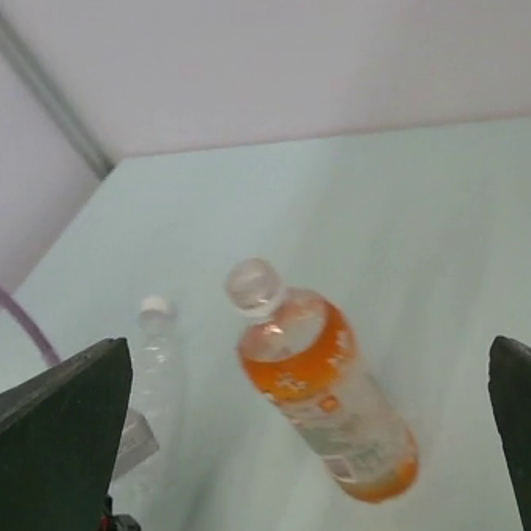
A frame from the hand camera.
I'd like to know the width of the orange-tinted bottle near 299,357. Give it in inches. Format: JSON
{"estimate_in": 2.1}

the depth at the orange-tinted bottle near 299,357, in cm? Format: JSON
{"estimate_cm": 33.0}

